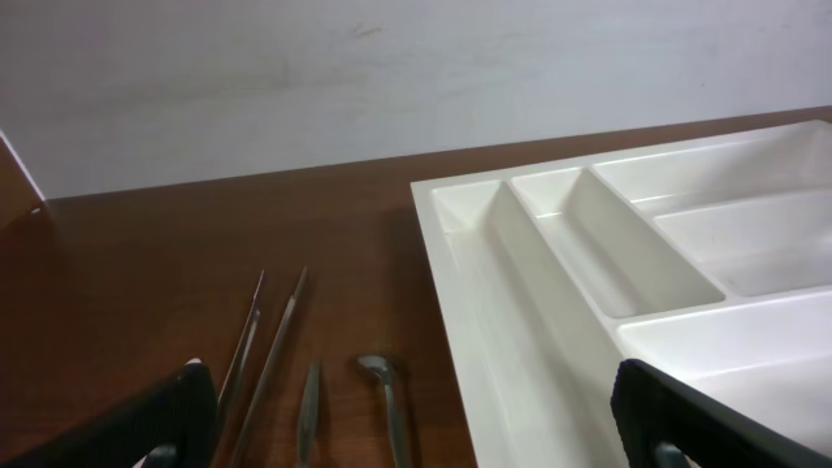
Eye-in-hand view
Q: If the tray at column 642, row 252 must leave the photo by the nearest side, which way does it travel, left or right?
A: right
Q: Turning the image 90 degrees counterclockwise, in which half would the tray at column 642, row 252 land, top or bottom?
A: top
